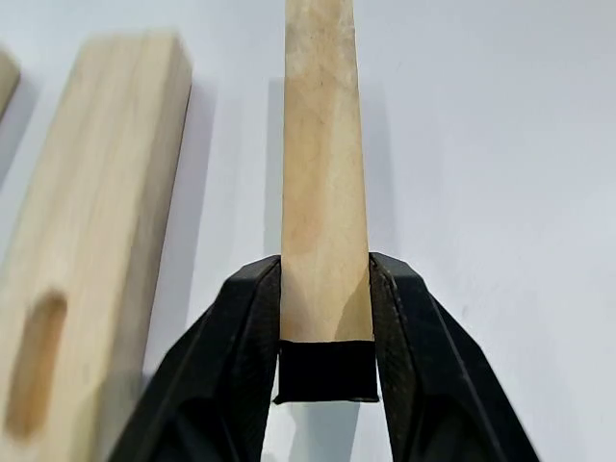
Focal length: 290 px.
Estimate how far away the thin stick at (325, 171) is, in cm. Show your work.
True span ≈ 3.0 cm
Endpoints: (283, 171), (363, 171)
Span in pixels = 363 - 283 = 80 px
Depth = focal length × true span / span in pixels = 290 × 3.0 / 80 = 10.9 cm
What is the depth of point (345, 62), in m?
0.120
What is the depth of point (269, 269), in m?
0.087
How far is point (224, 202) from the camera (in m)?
0.136
